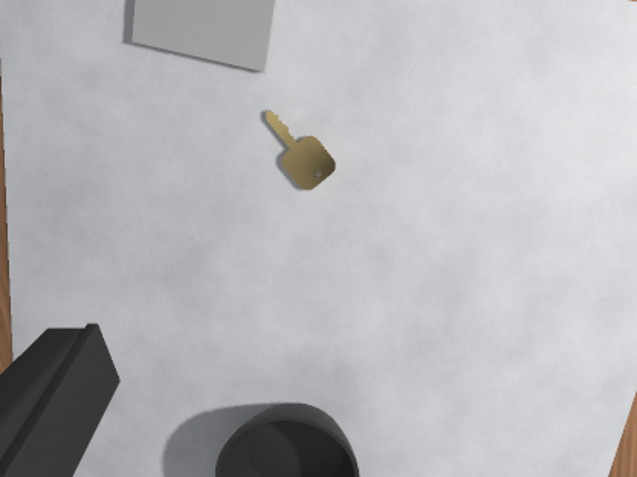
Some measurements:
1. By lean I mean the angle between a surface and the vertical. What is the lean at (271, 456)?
90°
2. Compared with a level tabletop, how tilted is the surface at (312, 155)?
0°
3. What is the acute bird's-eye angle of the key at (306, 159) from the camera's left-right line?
51°
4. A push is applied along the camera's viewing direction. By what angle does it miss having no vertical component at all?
76°
